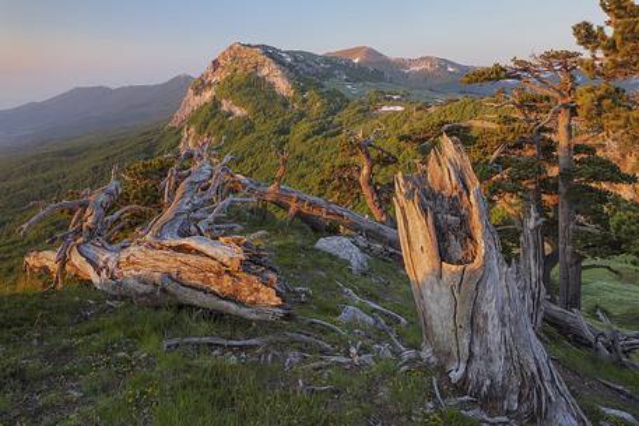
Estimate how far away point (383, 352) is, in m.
8.61
